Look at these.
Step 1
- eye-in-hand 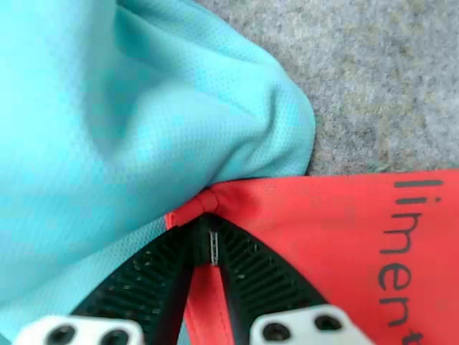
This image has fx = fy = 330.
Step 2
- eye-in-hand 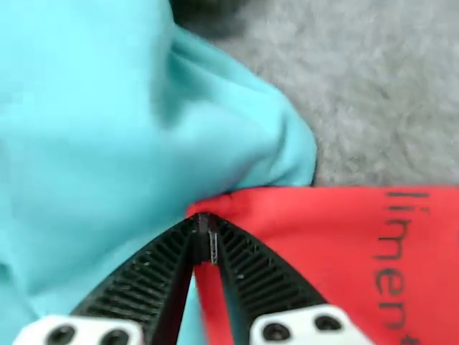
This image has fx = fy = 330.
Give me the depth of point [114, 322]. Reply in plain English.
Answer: The camera is 0.075 m from point [114, 322].
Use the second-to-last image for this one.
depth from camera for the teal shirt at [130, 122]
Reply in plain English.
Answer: Close to 0.102 m.
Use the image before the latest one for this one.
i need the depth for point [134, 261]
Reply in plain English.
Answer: Roughly 0.101 m from the viewpoint.
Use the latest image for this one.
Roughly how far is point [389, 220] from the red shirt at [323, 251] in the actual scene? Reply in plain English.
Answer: Estimated: 0.028 m.
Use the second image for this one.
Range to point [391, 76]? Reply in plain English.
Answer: Looks like 0.153 m.
